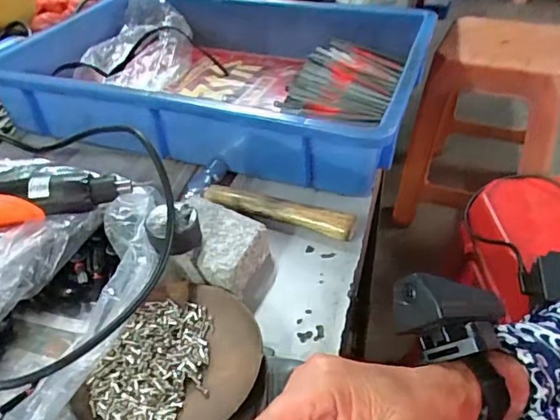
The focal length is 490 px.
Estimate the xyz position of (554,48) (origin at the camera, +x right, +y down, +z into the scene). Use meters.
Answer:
(0.615, -0.362, 1.111)

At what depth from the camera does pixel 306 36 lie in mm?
702

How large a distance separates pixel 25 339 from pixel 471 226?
0.552 m

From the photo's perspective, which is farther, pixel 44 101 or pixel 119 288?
pixel 44 101

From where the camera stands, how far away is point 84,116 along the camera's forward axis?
0.492 m

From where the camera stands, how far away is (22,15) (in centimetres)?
72.6

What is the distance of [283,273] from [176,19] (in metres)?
0.449

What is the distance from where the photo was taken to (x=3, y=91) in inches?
19.96

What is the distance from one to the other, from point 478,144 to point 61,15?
1.178 metres

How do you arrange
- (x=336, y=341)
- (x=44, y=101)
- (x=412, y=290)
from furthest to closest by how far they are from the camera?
(x=44, y=101), (x=336, y=341), (x=412, y=290)

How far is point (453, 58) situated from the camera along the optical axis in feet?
3.520

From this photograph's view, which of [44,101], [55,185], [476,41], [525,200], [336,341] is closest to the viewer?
[336,341]

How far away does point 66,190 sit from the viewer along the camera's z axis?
14.57 inches

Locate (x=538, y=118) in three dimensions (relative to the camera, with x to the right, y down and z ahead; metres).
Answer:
(0.564, -0.200, 1.077)

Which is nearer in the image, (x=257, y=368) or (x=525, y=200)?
(x=257, y=368)

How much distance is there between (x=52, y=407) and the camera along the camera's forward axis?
269 mm

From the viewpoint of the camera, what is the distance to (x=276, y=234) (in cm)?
40.7

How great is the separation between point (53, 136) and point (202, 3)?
0.917ft

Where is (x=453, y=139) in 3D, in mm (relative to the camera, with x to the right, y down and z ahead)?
(516, -210, 1477)

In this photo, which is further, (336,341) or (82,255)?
(82,255)

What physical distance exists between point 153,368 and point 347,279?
0.150m

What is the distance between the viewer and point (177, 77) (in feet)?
2.113

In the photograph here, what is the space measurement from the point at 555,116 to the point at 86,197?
3.330ft
